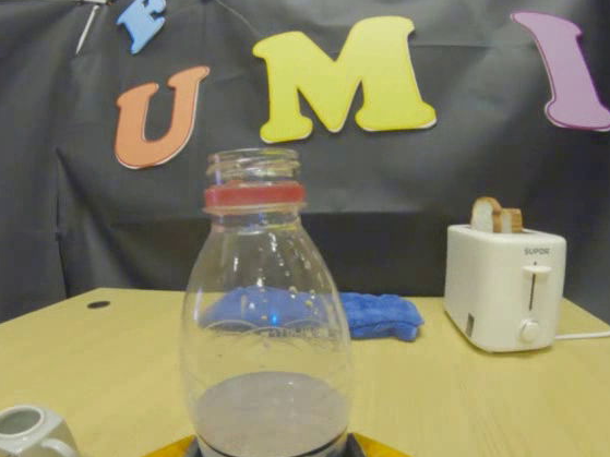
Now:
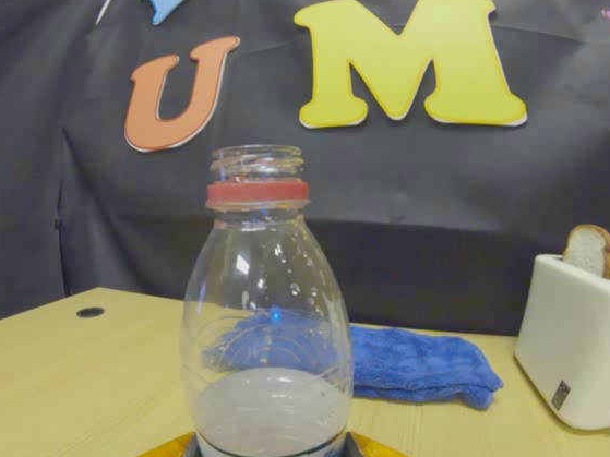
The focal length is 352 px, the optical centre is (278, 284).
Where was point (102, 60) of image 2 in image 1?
[87, 86]
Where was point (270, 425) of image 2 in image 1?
moved
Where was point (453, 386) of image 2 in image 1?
[384, 323]
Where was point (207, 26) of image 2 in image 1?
[181, 56]
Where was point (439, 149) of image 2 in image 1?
[368, 153]
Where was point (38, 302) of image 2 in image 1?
[44, 304]
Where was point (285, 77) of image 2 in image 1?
[247, 102]
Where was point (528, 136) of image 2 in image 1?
[438, 135]
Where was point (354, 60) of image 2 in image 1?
[300, 85]
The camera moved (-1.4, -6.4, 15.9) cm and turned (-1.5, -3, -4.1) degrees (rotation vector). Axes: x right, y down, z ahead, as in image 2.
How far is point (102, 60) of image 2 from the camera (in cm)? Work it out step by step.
Match in image 1: (87, 86)
Lens distortion: too large to triangulate
Depth ≈ 85.4 cm
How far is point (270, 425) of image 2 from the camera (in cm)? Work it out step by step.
Match in image 1: it moved, so can't triangulate
Depth ≈ 10.4 cm
